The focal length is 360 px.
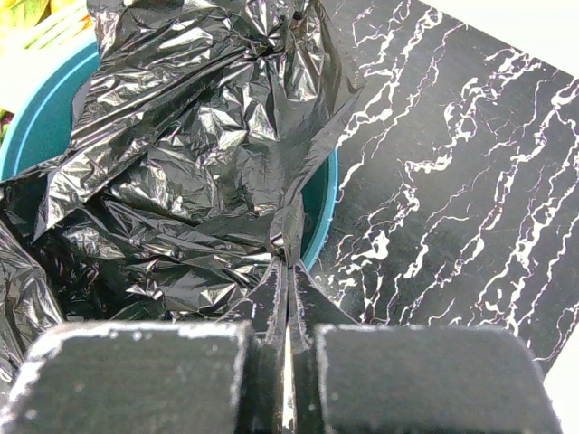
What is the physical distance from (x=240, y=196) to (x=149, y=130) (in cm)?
7.5

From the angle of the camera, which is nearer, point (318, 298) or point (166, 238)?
point (318, 298)

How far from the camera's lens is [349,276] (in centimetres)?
48.5

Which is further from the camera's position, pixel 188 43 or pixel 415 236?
pixel 415 236

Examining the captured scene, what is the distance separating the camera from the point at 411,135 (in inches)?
19.93

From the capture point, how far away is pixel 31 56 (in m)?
0.483

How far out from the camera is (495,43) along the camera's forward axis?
1.685ft

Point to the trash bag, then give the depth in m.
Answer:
(182,154), 0.238 m

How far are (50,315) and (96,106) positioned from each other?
0.135 m

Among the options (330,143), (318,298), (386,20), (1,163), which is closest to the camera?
(318,298)

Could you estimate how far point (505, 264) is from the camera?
46.7 cm

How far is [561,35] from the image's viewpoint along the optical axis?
463 millimetres

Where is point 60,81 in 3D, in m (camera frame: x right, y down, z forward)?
(-0.184, -0.110, 0.276)

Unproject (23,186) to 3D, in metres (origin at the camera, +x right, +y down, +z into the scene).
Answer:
(-0.175, -0.022, 0.227)

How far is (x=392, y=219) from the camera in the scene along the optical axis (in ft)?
1.610

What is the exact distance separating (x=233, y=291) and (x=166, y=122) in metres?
0.121

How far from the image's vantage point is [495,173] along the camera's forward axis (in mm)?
485

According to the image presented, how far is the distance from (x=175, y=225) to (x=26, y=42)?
1.589 feet

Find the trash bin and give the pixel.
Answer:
(321, 208)
